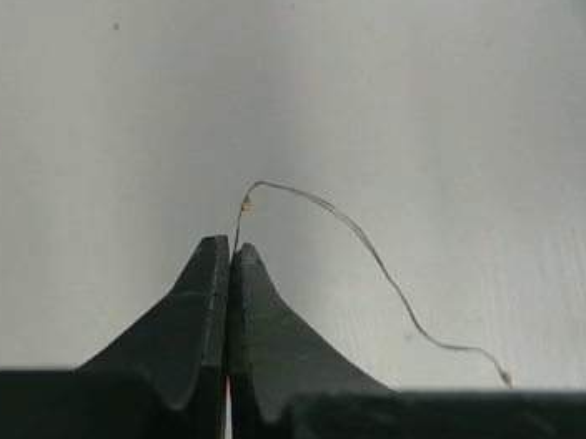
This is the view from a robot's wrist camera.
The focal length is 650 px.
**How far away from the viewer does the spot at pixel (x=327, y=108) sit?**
391 mm

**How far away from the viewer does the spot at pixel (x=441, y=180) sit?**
389 mm

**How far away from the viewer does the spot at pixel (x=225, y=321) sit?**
99 mm

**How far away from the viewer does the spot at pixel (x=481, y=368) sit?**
385 mm

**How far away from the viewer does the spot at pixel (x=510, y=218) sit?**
388 mm

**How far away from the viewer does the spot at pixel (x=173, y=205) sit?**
390 mm

